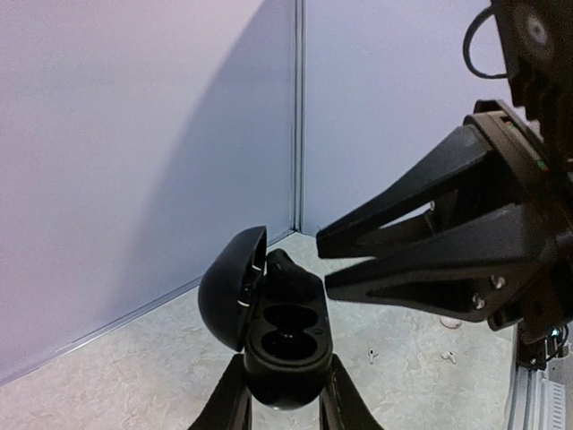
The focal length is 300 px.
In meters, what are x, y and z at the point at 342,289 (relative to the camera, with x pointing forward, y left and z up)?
(0.105, -0.021, -0.028)

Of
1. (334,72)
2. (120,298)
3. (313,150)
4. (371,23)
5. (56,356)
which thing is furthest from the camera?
(313,150)

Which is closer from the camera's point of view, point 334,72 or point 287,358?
point 287,358

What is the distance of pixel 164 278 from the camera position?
0.675m

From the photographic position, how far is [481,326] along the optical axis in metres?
0.533

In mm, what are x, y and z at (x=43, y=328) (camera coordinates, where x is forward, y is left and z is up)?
(441, 475, -233)

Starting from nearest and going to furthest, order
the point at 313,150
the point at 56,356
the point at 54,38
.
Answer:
the point at 54,38 < the point at 56,356 < the point at 313,150

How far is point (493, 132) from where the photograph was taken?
0.103 meters

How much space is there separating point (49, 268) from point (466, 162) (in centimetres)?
62.5

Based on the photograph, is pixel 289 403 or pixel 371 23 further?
pixel 371 23

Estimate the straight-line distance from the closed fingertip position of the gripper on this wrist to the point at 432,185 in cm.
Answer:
8.4

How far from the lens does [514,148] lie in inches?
3.75

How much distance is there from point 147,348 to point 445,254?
0.576 meters

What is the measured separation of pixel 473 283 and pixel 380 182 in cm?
76.2

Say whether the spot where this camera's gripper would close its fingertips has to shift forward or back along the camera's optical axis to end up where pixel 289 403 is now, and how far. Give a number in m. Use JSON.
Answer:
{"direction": "back", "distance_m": 0.025}

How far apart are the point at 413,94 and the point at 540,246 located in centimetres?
75.4

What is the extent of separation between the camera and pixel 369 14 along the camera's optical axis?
0.703 meters

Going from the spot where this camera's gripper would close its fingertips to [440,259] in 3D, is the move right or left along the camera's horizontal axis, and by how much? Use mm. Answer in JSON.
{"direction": "right", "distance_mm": 49}

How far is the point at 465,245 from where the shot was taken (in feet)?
0.276

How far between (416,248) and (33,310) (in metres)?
0.642

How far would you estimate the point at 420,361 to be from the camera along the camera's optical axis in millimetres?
472

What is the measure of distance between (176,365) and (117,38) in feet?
1.998

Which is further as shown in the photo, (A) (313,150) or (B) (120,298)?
(A) (313,150)

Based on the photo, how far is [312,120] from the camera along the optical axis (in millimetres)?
924

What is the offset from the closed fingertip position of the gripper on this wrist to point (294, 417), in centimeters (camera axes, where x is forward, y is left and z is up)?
(29.0, -1.5, -25.7)

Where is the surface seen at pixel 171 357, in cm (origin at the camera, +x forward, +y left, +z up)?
(48.6, 20.5, -26.9)

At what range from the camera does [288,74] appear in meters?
0.867
